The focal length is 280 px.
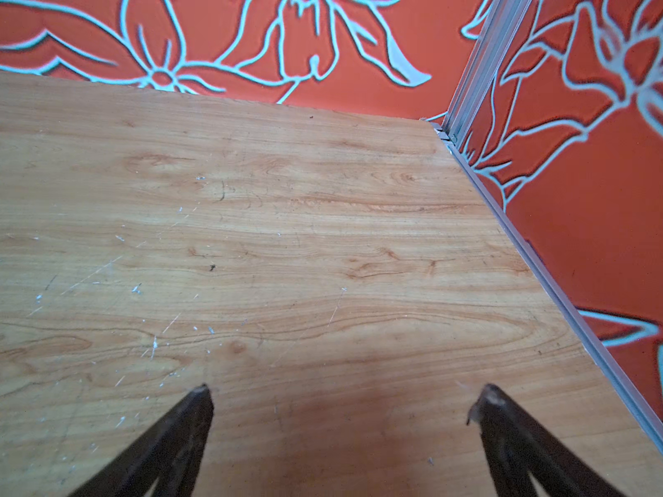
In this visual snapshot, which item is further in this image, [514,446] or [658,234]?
[658,234]

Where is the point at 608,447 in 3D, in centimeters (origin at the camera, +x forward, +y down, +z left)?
(16.8, 11.6, -17.2)

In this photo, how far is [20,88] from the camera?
325 millimetres

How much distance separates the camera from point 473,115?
448mm

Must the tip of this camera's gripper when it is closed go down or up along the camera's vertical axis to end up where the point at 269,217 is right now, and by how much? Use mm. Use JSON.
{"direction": "up", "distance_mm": 74}

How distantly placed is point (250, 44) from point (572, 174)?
16.94 inches

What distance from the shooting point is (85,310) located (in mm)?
179

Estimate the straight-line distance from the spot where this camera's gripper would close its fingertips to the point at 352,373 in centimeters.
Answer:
8.5

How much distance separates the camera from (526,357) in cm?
20.0

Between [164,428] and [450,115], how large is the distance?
0.535m

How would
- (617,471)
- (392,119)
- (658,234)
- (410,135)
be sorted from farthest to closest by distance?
(392,119) → (410,135) → (658,234) → (617,471)

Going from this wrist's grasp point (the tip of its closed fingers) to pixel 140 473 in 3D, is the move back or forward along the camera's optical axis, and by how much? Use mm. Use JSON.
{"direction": "back", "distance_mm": 29}

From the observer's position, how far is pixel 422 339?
7.76 inches

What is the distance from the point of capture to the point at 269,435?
151 mm

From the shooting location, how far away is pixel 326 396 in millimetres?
166

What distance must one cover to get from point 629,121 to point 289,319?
1.156ft

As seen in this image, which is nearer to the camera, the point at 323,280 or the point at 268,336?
the point at 268,336

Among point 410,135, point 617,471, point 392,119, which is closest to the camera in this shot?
point 617,471

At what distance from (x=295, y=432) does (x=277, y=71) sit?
421 mm

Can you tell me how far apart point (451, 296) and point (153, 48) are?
45.9 centimetres

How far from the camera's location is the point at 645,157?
0.237 metres

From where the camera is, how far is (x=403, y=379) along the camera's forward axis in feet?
0.583

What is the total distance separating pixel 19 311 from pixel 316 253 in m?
0.184

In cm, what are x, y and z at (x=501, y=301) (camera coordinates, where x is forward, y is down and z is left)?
(22.9, 4.2, -14.4)

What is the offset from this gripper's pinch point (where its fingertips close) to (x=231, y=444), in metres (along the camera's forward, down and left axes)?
(0.051, 0.045, 0.054)

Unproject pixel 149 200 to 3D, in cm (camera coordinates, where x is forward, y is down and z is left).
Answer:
(24.5, -3.9, 15.5)

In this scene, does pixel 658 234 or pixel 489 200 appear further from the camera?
pixel 489 200
